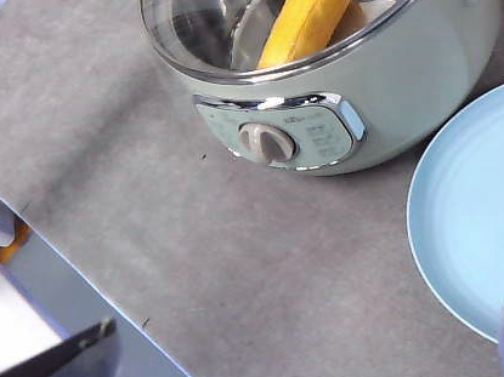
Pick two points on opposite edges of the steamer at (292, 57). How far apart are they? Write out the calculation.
Real size ≈ 22.8 cm
Endpoints: (160, 57), (488, 57)
Apparent size = 488 - 160 = 328 px
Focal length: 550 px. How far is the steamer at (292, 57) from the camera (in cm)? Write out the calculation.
Distance from the camera = focal length * real size / apparent size = 550 * 22.8 / 328 = 38.2 cm
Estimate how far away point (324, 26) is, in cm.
41.9
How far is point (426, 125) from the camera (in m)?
0.387
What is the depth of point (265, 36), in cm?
46.8
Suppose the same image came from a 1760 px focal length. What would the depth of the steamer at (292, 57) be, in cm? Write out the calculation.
Distance from the camera = focal length * real size / apparent size = 1760 * 22.8 / 328 = 122.3 cm
